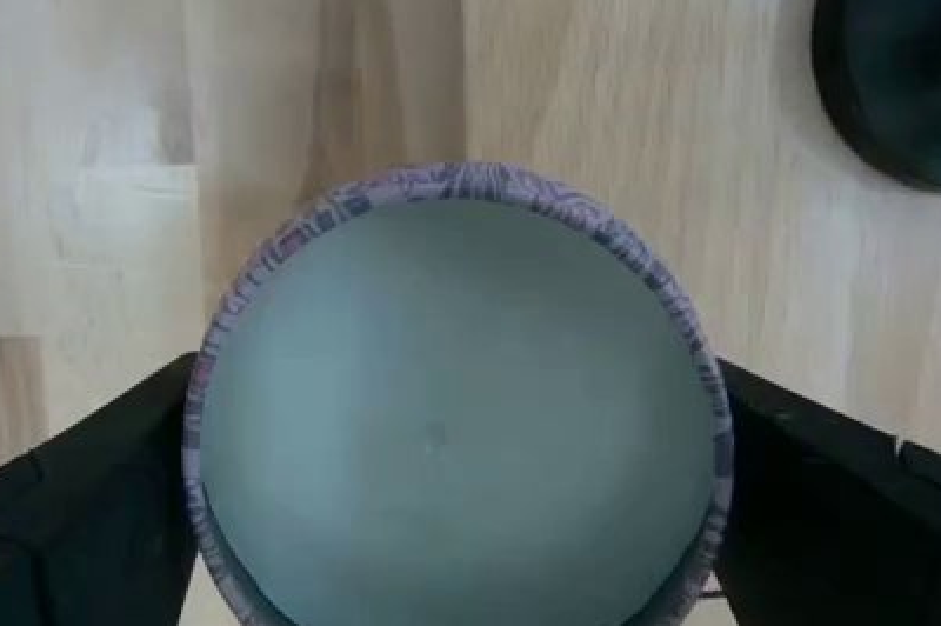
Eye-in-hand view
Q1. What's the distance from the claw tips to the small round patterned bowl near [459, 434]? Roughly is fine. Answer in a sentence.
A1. The straight-line distance between the gripper tips and the small round patterned bowl near [459, 434] is 0.02 m.

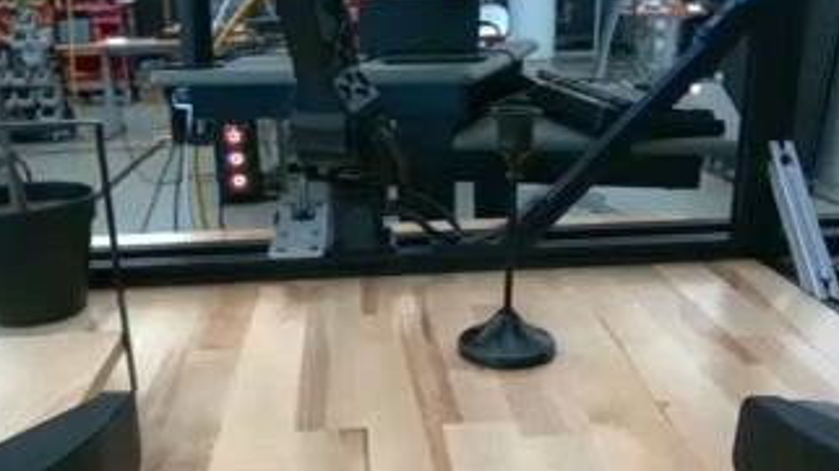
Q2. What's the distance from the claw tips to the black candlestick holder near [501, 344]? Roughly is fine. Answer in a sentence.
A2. The straight-line distance between the gripper tips and the black candlestick holder near [501, 344] is 0.44 m.

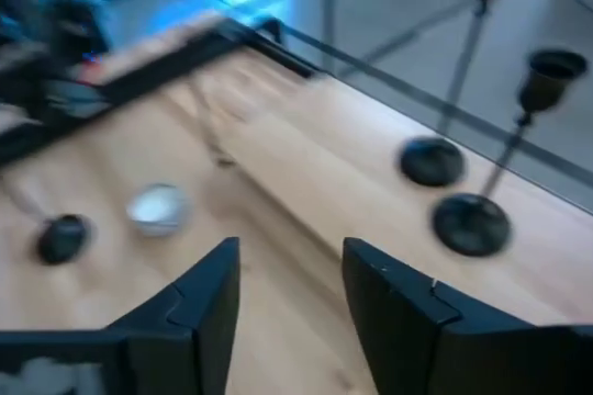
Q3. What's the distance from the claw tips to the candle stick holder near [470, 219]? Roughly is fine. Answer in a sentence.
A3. The straight-line distance between the gripper tips and the candle stick holder near [470, 219] is 0.28 m.

